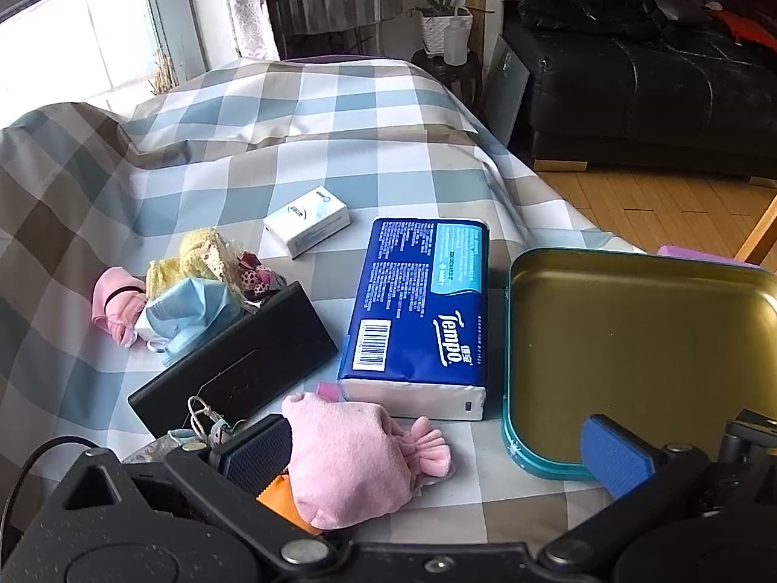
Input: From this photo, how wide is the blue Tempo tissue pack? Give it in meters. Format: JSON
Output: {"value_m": 0.096}
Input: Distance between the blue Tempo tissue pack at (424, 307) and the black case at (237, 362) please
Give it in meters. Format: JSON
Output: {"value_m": 0.147}
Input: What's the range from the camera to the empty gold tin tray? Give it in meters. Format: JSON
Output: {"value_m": 0.368}
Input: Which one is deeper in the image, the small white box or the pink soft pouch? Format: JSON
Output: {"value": "small white box"}
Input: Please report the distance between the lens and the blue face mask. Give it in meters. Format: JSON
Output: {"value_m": 0.305}
